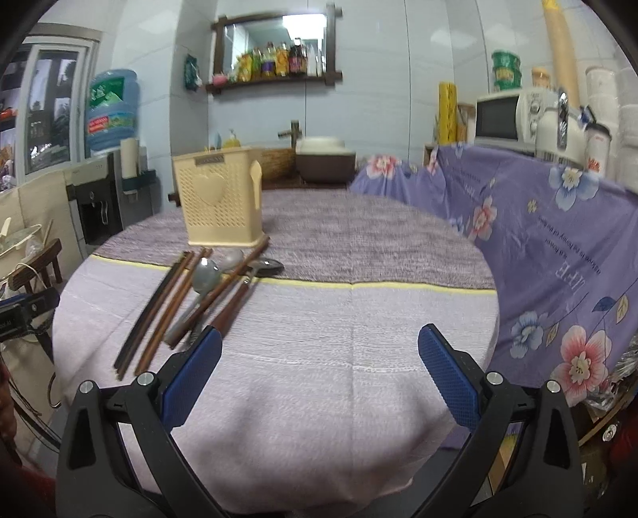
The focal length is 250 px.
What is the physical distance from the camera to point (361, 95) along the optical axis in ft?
3.704

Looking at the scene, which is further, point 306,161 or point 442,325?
point 306,161

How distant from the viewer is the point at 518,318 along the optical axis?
17.81 inches

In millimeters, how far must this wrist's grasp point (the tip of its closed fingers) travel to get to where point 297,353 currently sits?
72

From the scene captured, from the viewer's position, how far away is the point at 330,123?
1.212m

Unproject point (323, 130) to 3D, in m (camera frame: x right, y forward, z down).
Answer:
(0.019, 1.228, -0.702)

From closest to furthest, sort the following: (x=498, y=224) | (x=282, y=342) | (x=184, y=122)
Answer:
(x=282, y=342)
(x=498, y=224)
(x=184, y=122)

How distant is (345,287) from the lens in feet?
0.898

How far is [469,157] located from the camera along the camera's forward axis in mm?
781

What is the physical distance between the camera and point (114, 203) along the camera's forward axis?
2.454 ft

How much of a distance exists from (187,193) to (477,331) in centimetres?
43.2

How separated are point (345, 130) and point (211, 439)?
1.397m

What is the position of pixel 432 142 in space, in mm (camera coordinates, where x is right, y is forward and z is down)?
(663, 1215, -675)

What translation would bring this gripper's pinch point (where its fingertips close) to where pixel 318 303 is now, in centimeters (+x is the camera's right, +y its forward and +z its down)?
(-0.3, 11.8, 1.1)

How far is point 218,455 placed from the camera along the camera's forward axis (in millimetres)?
100

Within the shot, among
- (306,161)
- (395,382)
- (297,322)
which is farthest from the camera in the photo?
(306,161)

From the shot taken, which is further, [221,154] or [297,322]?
[221,154]

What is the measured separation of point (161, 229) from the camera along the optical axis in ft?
1.541

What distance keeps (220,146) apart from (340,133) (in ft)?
2.289

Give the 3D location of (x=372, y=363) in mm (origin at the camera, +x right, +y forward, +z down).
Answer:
(41, 173, 82)

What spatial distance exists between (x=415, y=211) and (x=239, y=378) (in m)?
0.523

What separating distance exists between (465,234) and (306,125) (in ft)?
3.238

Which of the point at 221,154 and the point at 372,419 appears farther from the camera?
the point at 221,154

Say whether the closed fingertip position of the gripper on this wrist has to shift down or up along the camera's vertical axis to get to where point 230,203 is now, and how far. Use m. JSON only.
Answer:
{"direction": "up", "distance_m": 0.119}

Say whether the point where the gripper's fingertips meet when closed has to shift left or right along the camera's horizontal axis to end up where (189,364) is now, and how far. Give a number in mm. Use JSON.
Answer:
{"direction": "left", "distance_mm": 49}

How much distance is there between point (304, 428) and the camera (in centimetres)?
12.4

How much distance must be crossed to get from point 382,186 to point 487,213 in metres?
0.392
